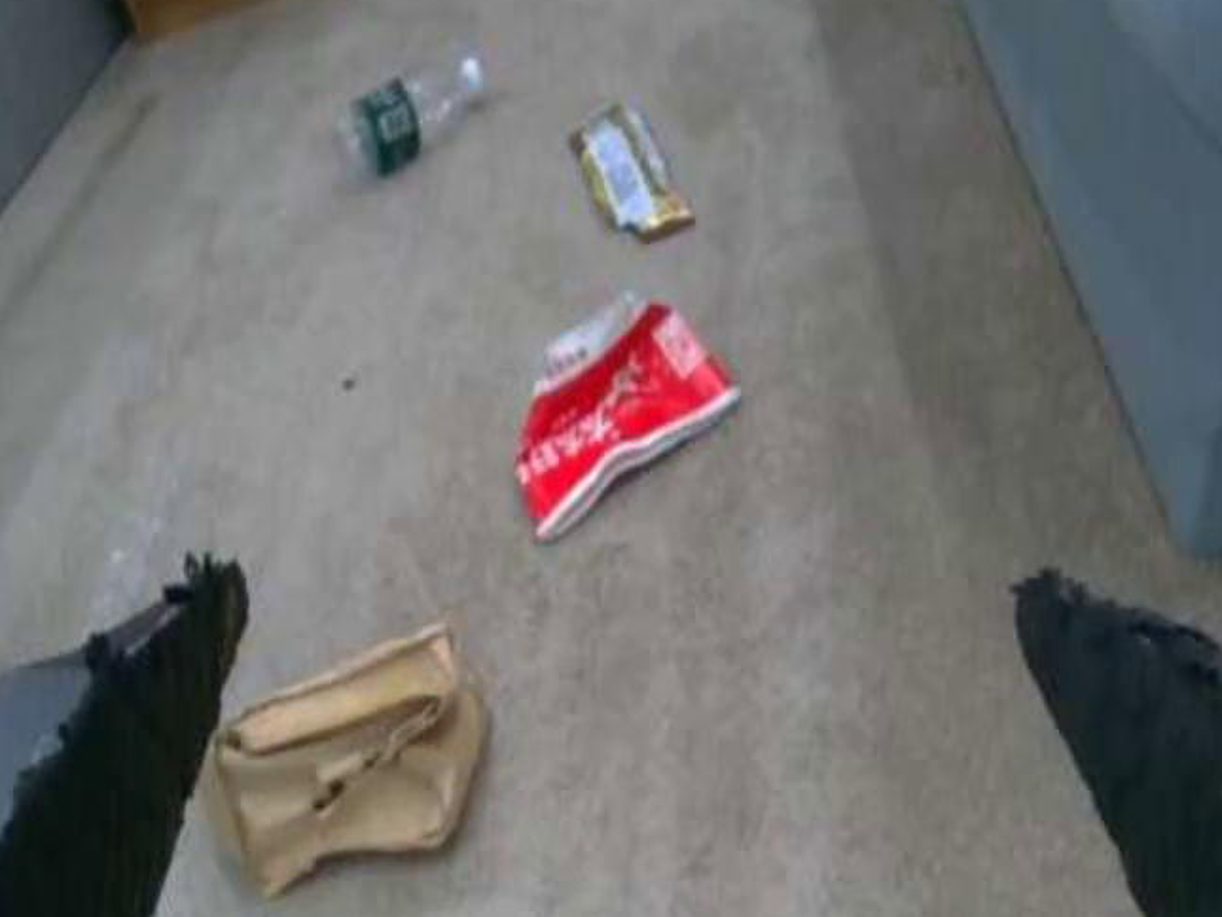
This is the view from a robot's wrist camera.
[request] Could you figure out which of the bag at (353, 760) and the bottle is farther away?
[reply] The more distant is the bottle.
